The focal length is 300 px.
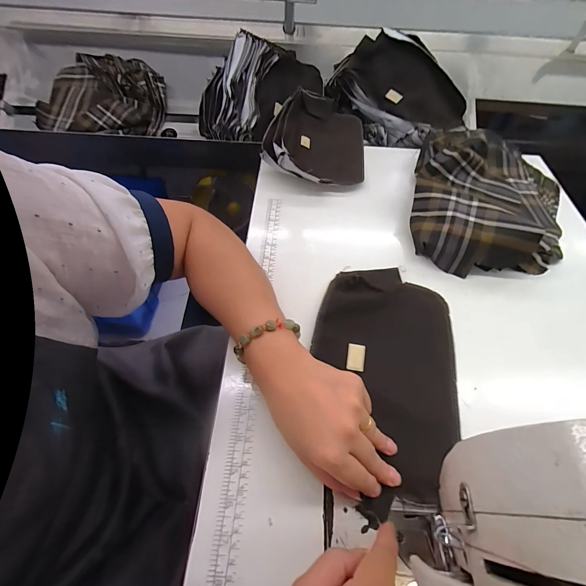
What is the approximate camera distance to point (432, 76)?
1.861 feet

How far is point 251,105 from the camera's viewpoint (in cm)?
60.3

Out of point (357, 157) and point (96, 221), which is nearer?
point (96, 221)

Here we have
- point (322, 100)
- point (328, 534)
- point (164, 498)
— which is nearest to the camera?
point (328, 534)

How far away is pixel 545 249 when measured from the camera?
400mm

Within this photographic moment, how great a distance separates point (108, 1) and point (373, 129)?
0.689 metres

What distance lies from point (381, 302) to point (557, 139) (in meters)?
1.771

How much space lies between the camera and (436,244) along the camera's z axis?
404 mm

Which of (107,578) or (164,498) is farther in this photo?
(164,498)

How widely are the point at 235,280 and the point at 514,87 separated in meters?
0.876

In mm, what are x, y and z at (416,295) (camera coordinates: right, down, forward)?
(153, 3, 375)

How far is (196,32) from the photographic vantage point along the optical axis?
2.325ft

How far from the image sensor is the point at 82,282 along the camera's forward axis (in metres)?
0.272

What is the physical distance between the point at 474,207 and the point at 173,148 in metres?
0.546

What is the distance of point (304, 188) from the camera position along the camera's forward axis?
1.630 feet

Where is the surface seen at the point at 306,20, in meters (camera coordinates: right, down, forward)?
(0.032, -0.645, 0.714)

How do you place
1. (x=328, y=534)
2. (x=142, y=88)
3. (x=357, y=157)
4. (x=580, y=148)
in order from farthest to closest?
(x=580, y=148) > (x=142, y=88) > (x=357, y=157) > (x=328, y=534)

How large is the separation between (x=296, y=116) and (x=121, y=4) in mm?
535

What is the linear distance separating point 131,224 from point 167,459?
0.336 metres

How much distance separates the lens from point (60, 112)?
2.268ft

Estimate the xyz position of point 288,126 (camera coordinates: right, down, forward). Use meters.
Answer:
(-0.009, -0.308, 0.557)

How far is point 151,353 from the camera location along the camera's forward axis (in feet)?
1.672

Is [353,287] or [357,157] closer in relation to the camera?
[353,287]
